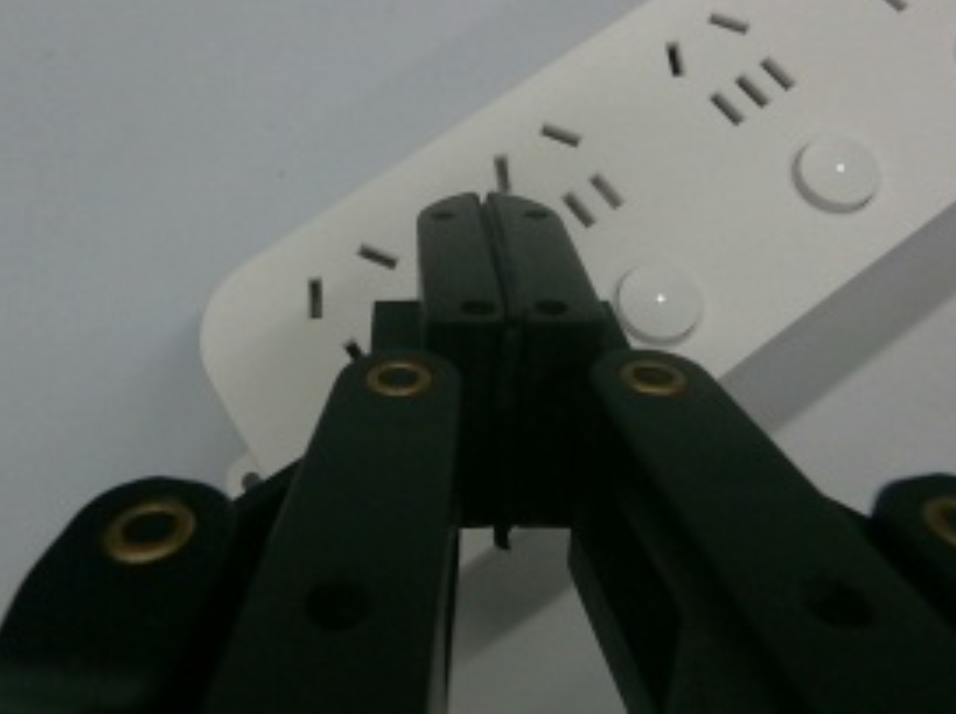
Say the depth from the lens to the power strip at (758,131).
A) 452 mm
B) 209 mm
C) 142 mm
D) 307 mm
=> C) 142 mm
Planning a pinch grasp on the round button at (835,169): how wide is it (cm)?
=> 1.5 cm
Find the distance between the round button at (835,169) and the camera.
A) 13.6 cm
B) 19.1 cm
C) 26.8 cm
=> A) 13.6 cm
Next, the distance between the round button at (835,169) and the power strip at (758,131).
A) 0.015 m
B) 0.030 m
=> A) 0.015 m
